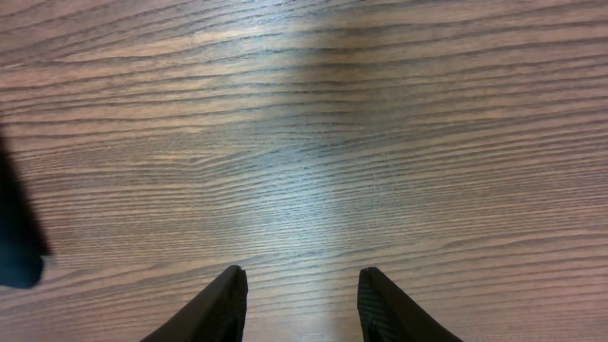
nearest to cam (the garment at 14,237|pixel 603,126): pixel 603,126
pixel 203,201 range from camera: 22.2 centimeters
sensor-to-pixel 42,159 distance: 21.2 centimeters
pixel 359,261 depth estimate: 24.3 centimeters
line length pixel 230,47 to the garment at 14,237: 23.3 centimeters
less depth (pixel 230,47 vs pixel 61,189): pixel 230,47
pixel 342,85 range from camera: 17.6 centimeters
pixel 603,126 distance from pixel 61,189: 35.9 centimeters
